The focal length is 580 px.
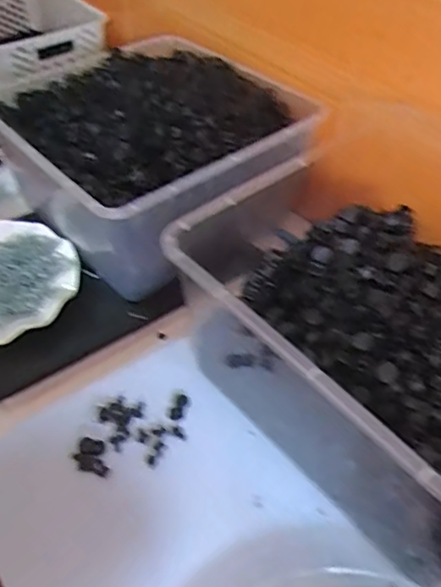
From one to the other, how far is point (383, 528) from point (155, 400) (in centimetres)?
19.9

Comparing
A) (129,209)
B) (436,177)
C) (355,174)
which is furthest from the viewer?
(355,174)

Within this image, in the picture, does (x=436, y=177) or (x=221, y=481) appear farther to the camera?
(x=436, y=177)

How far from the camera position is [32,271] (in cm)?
63.0

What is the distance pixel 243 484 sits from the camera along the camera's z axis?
0.435m

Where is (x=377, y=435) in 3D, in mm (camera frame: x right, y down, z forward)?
(84, 76, 314)

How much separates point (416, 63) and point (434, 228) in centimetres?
16.3

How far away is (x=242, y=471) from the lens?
0.442 meters

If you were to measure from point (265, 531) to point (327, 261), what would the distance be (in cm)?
22.9

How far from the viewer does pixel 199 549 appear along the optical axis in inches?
15.77

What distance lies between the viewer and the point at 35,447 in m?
0.436

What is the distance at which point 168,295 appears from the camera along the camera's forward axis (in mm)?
630

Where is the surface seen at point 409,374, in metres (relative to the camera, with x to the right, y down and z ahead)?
(0.145, 0.063, 0.455)

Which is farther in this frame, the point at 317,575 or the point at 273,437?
the point at 273,437

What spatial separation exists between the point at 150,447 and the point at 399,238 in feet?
0.962

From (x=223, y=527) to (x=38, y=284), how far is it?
0.338 m

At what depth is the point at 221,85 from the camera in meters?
0.674

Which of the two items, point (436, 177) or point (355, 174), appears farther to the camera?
point (355, 174)

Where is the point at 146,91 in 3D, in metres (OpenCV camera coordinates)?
(-0.089, -0.240, 0.702)

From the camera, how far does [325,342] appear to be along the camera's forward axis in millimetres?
478

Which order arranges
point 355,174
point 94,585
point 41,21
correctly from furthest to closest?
point 41,21 → point 355,174 → point 94,585

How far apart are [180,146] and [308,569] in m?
0.418

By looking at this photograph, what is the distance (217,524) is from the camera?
41.3 centimetres
